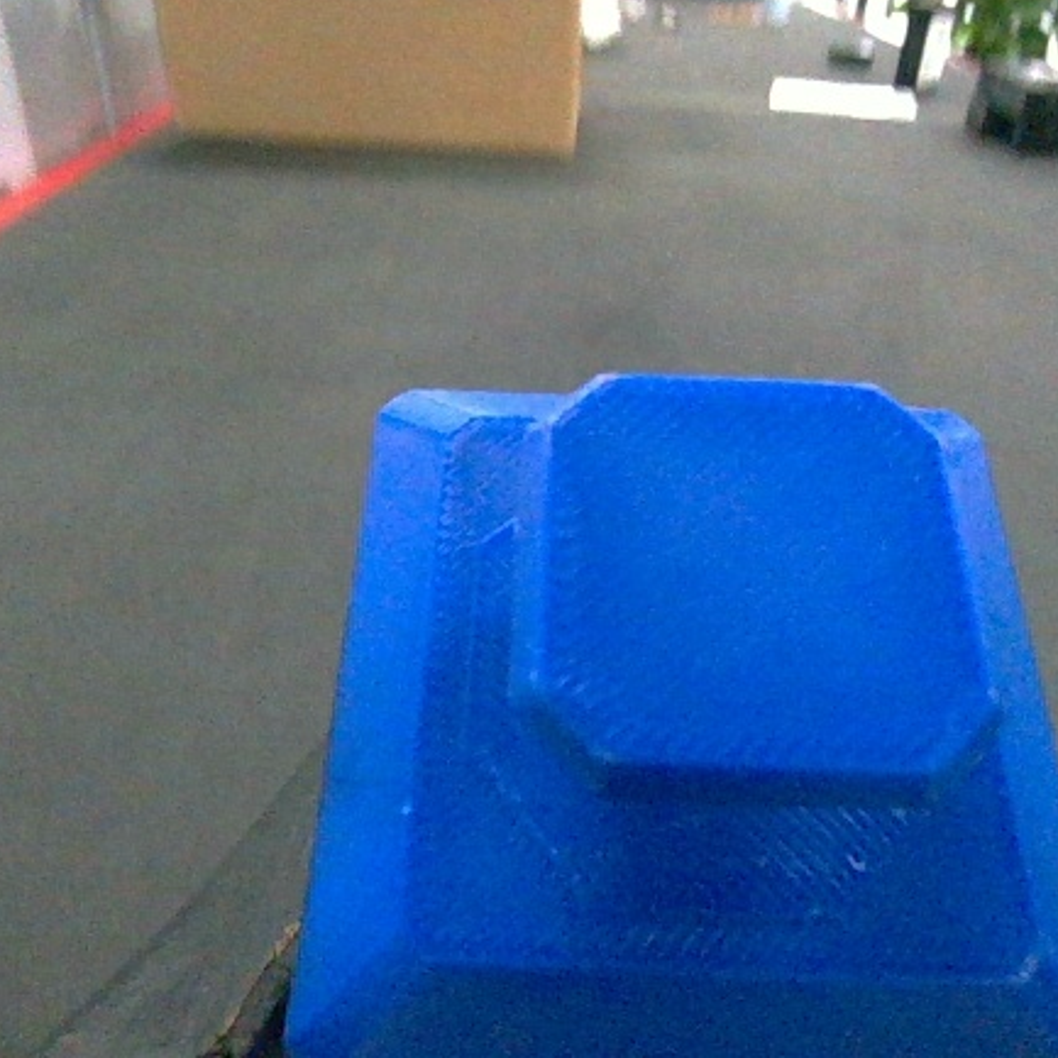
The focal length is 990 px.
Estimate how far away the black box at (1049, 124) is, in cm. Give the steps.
Physical size ≈ 9.8 cm
Edges: (1046, 155), (1056, 70)
Apparent size = sqrt((1056 - 1046)^2 + (155 - 70)^2) = 86 px
Depth = focal length * physical size / apparent size = 990 * 9.8 / 86 = 112.8 cm
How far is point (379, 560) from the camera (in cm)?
6.7
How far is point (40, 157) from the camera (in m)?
1.010
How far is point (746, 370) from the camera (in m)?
0.678
